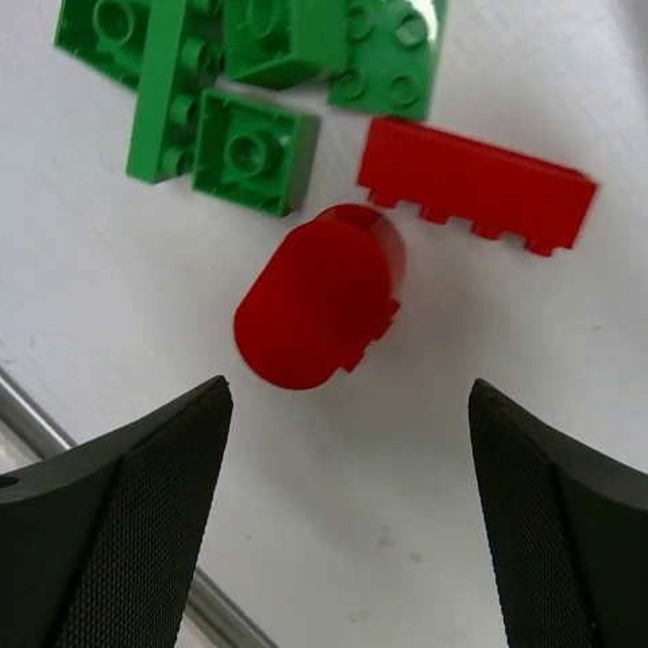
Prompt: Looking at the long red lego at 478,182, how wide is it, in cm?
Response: It measures about 2.1 cm.

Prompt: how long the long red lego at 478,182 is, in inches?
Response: I'd put the long red lego at 478,182 at 2.5 in.

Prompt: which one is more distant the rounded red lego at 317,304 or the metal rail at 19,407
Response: It would be the metal rail.

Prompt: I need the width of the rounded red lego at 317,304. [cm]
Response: Probably around 4.3 cm.

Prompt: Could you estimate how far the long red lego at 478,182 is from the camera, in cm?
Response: Maybe 14.4 cm.

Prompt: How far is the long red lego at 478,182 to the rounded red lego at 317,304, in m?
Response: Roughly 0.060 m.

